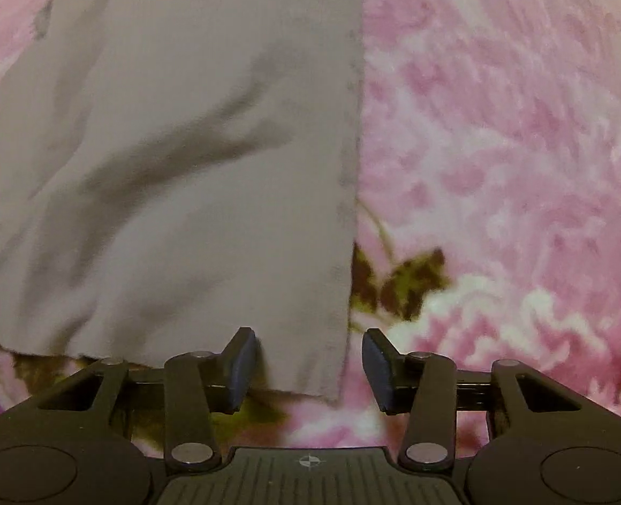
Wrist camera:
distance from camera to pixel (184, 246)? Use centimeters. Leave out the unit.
20.9
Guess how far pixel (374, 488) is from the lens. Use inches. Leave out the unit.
2.0
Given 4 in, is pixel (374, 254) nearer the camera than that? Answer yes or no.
No.
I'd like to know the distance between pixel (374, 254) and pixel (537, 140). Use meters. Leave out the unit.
0.138
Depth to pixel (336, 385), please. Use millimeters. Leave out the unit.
188
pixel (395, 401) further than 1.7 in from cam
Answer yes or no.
Yes.
